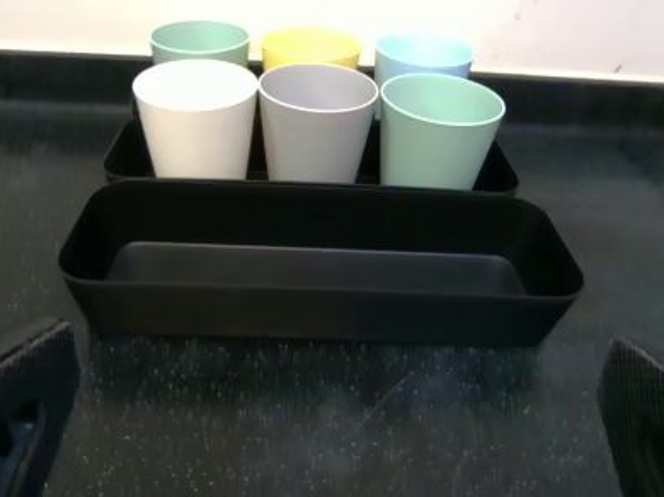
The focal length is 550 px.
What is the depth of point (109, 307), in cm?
26.4
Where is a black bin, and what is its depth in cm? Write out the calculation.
Location: (322, 308)
Opposite edges: (58, 255), (579, 269)
Span in the image = √((579 − 58)² + (269 − 255)²) = 521 px
Physical span ≈ 26.5 cm
Distance from the camera = focal length × physical span / span in the image = 550 × 26.5 / 521 = 28.0 cm
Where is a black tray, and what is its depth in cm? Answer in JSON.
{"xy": [126, 155], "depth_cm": 37.9}
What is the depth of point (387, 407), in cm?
25.6
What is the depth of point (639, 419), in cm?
7.8
